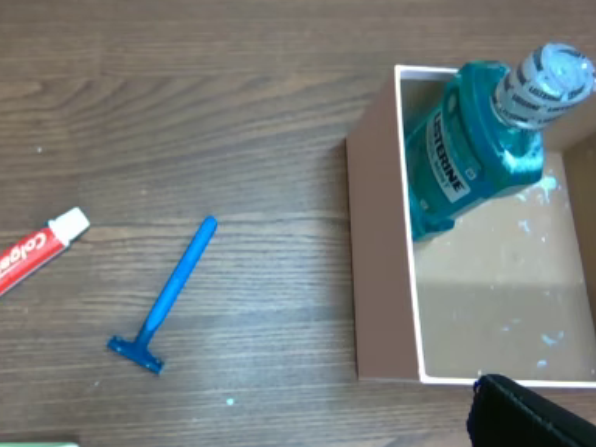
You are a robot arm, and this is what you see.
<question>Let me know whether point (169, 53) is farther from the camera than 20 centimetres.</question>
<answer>Yes</answer>
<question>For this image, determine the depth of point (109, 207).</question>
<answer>About 36.0 centimetres from the camera.</answer>
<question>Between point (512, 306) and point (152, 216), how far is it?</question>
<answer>It comes to 27.8 centimetres.</answer>
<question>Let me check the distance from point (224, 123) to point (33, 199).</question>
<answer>My estimate is 15.7 centimetres.</answer>
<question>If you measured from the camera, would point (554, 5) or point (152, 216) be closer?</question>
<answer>Point (152, 216) sits closer.</answer>
